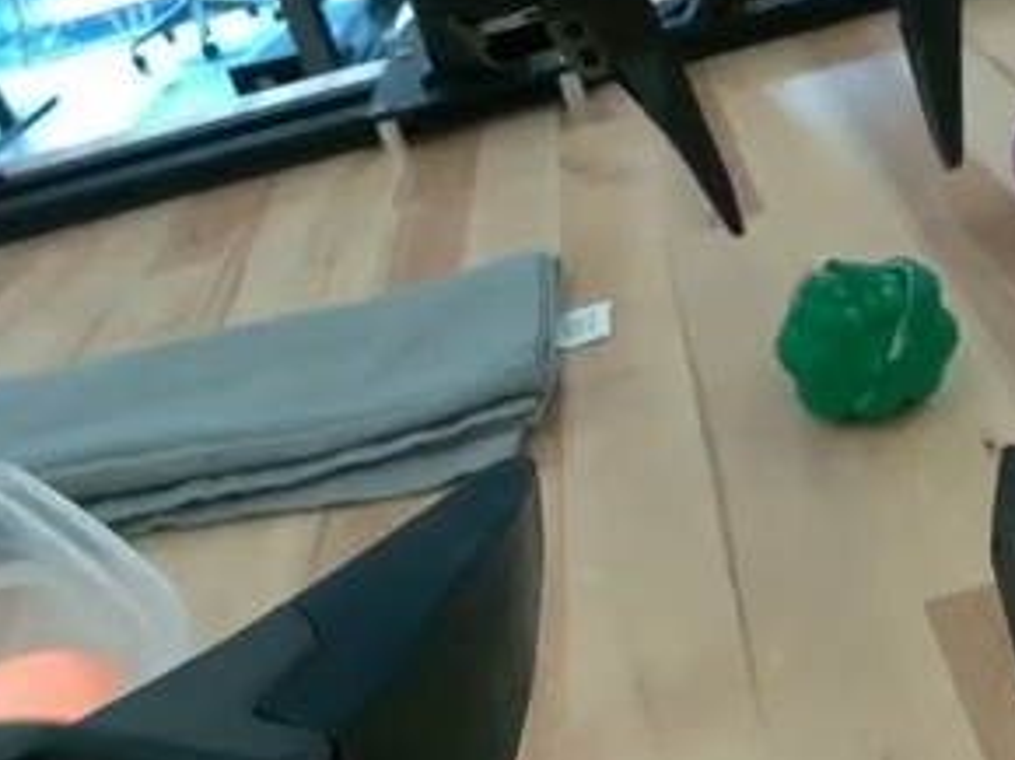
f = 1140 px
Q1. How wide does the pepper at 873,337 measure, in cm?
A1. From the image, the width of the pepper at 873,337 is estimated at 5.2 centimetres.

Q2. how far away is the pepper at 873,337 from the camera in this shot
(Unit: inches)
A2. From the viewpoint of this photo, the pepper at 873,337 is 12.5 inches away.

